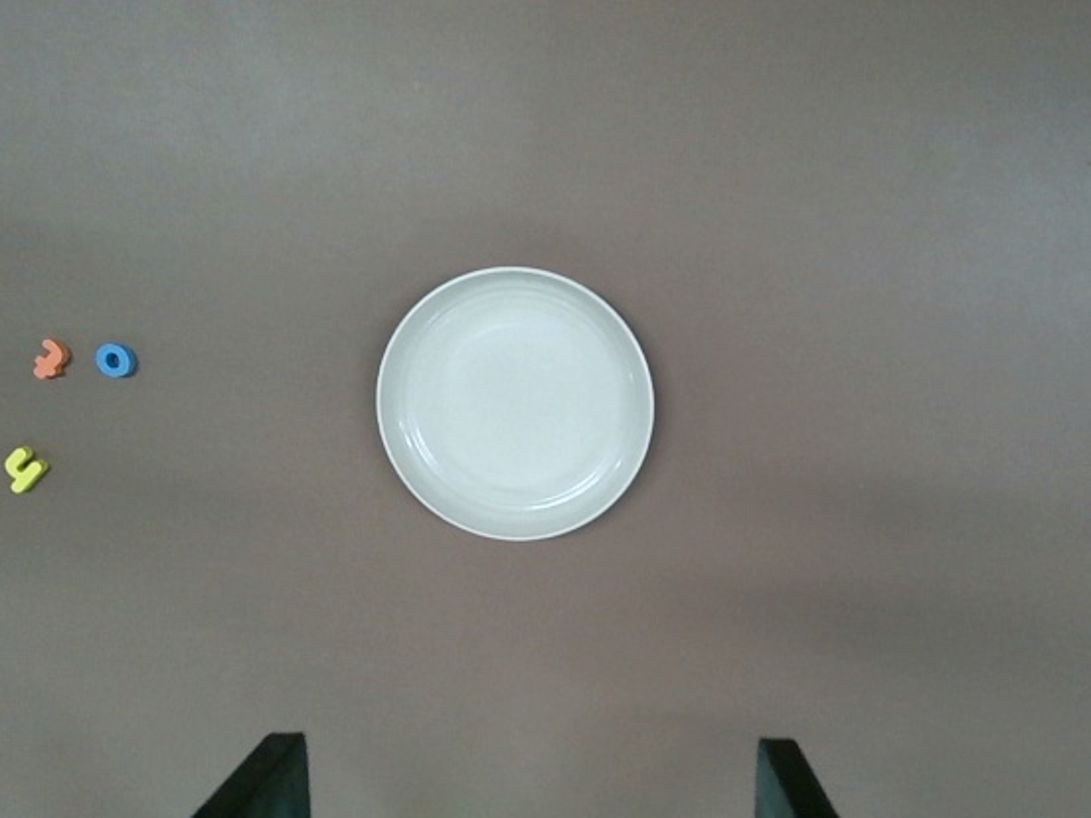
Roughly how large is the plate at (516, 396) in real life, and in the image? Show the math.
Actual size ≈ 20.0 cm
Edge pixels: (416, 304), (613, 501)
Size in pixels = √((613 - 416)² + (501 - 304)²) = 279 px
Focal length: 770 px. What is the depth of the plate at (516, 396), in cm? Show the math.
Distance from the camera = focal length × actual size / size in pixels = 770 × 20.0 / 279 = 55.2 cm
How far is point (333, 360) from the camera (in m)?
0.568
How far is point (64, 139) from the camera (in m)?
0.530
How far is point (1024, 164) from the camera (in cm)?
51.8
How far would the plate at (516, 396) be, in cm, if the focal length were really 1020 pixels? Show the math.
Distance from the camera = focal length × actual size / size in pixels = 1020 × 20.0 / 279 = 73.1 cm
